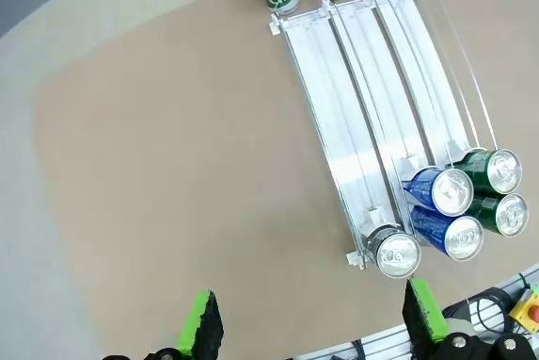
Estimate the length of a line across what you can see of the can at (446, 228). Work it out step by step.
Actual size ≈ 4.0 cm
Endpoints: (442, 252), (449, 216)
Apparent size = √((449 - 442)² + (252 - 216)²) = 37 px
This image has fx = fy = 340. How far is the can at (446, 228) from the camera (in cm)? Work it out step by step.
Depth = focal length × actual size / apparent size = 340 × 4.0 / 37 = 36.8 cm
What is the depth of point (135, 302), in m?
0.522
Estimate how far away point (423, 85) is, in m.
0.465
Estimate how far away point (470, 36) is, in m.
0.459
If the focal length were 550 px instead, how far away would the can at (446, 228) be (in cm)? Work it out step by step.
Depth = focal length × actual size / apparent size = 550 × 4.0 / 37 = 59.5 cm
